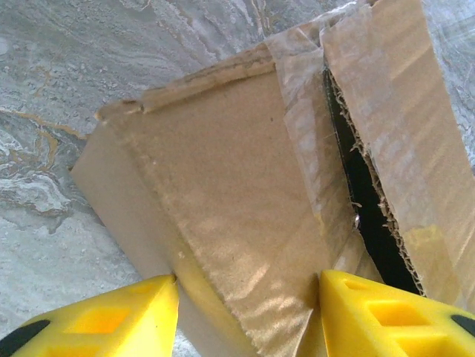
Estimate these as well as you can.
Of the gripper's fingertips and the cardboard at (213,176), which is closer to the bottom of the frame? the gripper's fingertips
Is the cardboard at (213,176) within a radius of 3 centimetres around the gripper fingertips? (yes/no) no
